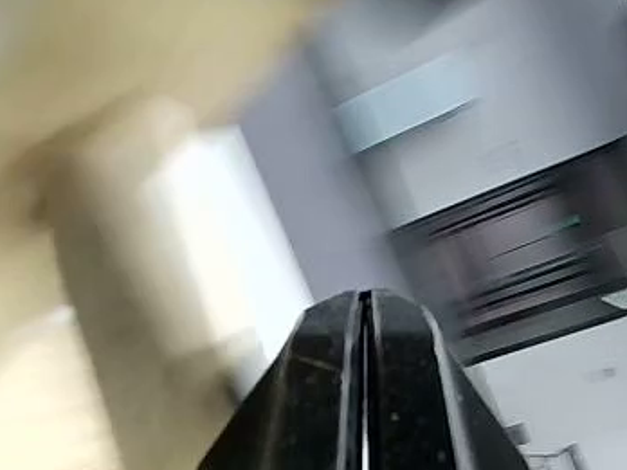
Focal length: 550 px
Please tell me the depth of the surface at (449, 386) as seen from the camera. [cm] A rough figure will do.
6cm.
What distance is there between the surface at (125, 204) and the surface at (399, 420)?
[A] 11cm
[B] 7cm
[C] 16cm
[D] 5cm
B
Quick one: depth of the surface at (399, 420)?
[A] 32cm
[B] 10cm
[C] 18cm
[D] 6cm
D
